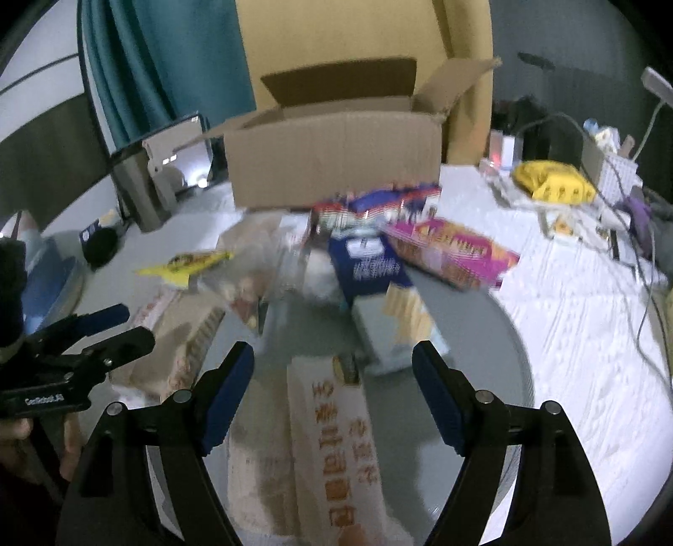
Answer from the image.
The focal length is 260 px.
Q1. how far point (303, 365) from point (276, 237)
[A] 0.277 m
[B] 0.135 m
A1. B

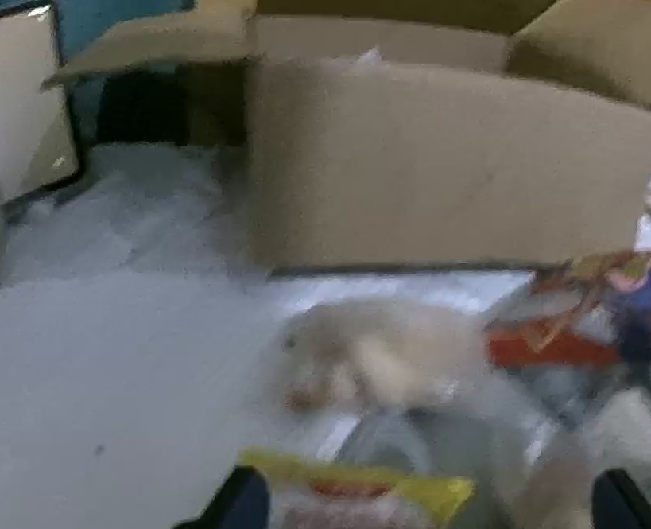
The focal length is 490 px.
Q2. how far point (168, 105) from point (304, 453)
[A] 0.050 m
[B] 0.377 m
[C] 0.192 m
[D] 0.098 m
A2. B

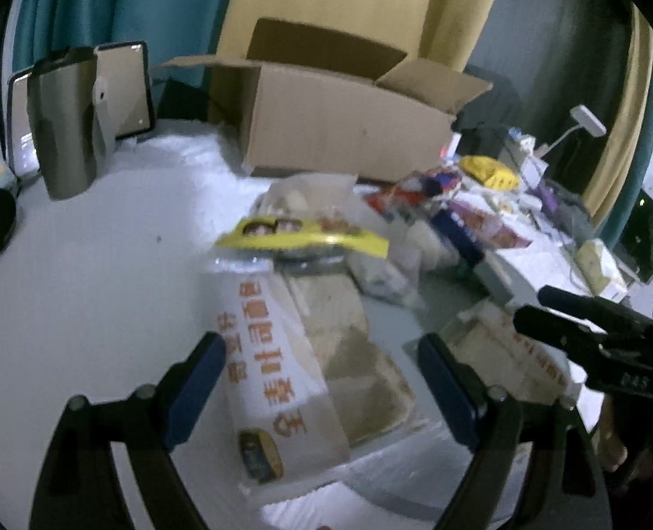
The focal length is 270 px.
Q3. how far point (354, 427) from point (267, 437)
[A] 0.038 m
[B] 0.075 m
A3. A

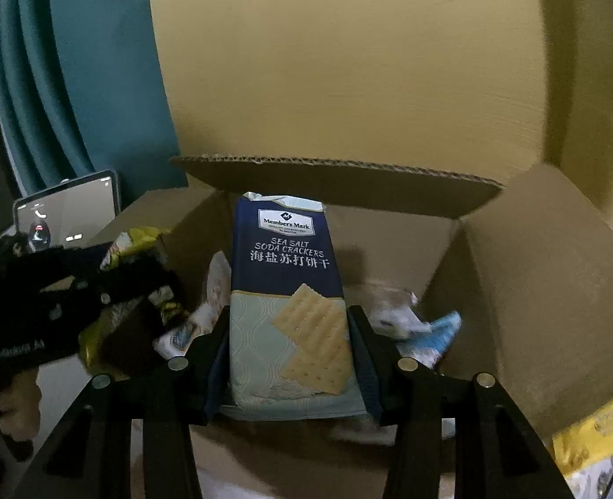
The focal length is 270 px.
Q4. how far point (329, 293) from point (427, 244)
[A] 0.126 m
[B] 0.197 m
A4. B

